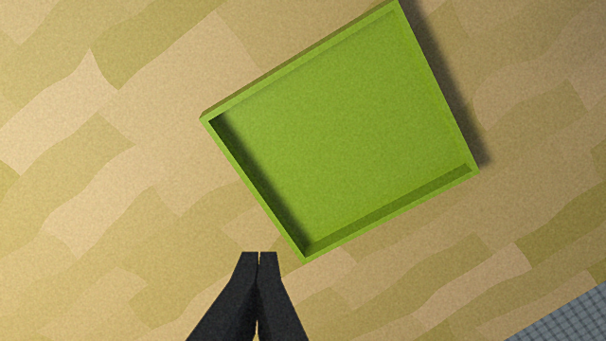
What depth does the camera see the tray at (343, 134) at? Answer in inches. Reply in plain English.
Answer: Around 15.8 inches.
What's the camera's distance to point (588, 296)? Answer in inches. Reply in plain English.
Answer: I'd say 49.4 inches.
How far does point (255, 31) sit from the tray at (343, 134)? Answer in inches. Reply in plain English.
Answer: Approximately 4.3 inches.
